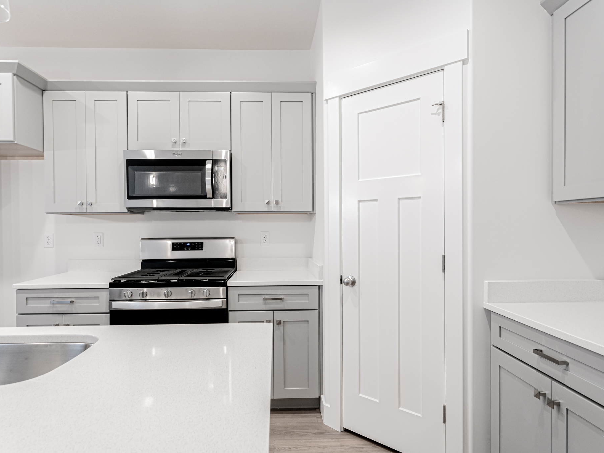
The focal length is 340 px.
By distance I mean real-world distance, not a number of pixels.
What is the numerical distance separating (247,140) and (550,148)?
1.80 m

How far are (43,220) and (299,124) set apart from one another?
2.20 meters

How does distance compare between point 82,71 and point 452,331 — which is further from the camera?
point 82,71

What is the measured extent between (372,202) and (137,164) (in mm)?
1663

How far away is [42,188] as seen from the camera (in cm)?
269

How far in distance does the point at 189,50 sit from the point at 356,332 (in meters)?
2.49

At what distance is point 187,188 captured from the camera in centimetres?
244

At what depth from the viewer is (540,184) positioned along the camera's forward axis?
5.29 ft

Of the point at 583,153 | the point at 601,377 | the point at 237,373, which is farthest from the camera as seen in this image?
the point at 583,153

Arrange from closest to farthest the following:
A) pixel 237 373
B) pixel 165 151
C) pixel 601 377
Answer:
pixel 237 373 < pixel 601 377 < pixel 165 151

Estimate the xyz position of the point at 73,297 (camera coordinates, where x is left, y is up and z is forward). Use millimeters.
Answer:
(1467, -457, 2144)

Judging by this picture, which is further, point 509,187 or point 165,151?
point 165,151

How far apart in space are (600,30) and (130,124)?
2.63 m

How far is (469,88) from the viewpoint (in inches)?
62.5

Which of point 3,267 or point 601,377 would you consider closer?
point 601,377

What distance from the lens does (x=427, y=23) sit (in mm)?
1719

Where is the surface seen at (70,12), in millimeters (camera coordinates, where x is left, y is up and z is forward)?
(1539, 1418, 2219)

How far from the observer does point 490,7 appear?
158 cm

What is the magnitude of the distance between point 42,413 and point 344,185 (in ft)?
5.50

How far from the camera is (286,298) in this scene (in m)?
2.26

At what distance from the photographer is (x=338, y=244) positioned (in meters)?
2.03

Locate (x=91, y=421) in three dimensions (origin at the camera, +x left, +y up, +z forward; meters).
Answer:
(0.38, -0.35, 0.60)

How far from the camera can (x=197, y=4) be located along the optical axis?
2.17 meters
